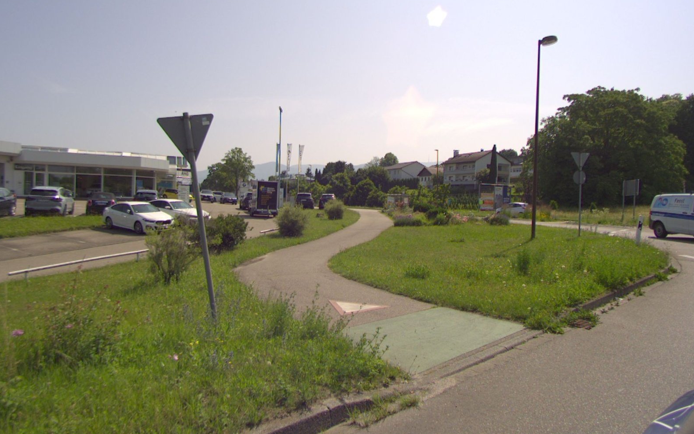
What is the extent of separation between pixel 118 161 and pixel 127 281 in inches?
1545

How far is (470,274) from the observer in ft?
29.2

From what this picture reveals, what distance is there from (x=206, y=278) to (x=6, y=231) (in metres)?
16.1

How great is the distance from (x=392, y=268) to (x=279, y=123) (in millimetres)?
33383

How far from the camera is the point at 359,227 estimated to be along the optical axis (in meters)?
24.2

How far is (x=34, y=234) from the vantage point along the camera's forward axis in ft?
63.8

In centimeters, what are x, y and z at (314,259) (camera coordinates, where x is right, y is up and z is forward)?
(-100, -124, 1325)

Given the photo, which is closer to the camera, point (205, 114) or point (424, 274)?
point (205, 114)

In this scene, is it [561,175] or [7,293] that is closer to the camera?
[7,293]

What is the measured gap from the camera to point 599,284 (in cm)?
719

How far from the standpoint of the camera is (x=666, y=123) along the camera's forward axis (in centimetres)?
8316

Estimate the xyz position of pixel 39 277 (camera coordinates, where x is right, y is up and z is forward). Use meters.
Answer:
(-7.60, -1.46, 10.31)

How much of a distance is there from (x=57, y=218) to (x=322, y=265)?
17323 millimetres

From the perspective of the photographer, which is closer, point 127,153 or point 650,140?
point 127,153

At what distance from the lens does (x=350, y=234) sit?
2086 cm

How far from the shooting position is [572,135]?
81452 mm

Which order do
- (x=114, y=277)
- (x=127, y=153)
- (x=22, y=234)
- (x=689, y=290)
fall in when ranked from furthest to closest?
1. (x=127, y=153)
2. (x=22, y=234)
3. (x=114, y=277)
4. (x=689, y=290)

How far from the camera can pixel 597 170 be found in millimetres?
77931

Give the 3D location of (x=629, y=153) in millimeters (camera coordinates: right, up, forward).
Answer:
(46250, 10066, 75129)

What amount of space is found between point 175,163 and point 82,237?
38155mm

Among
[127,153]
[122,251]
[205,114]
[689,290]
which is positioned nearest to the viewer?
[205,114]

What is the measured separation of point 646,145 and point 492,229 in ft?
221

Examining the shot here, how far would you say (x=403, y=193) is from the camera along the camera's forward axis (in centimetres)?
6722
